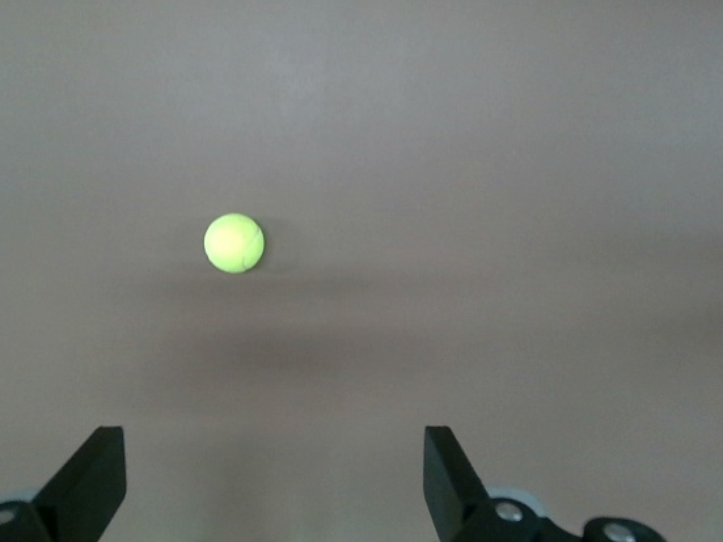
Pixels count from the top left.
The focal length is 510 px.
Lining my fingers up with the yellow-green tennis ball takes a sideways move of 7.1 cm to the left.
The yellow-green tennis ball lies ahead of the gripper tips, along the gripper axis, by 38.5 cm.
